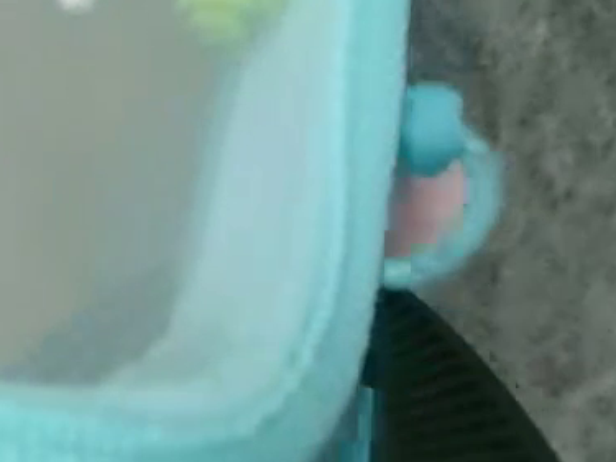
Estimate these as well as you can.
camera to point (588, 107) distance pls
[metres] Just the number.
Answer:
0.162
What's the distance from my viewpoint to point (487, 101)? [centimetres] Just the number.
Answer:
15.6
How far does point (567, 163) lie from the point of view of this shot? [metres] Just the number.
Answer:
0.162
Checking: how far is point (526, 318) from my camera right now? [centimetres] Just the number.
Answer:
16.3
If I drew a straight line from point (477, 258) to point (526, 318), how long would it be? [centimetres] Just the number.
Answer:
1.7
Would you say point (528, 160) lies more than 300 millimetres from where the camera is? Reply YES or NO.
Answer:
NO
